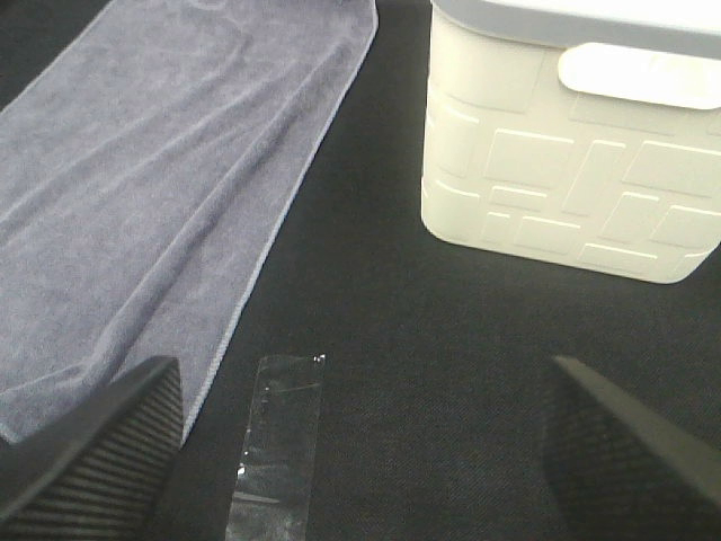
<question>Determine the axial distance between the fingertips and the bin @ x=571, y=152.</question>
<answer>Approximately 24.4 cm.</answer>
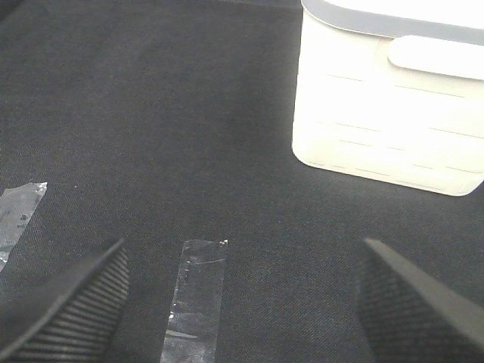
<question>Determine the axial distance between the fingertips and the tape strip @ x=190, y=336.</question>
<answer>Approximately 15.3 cm.</answer>
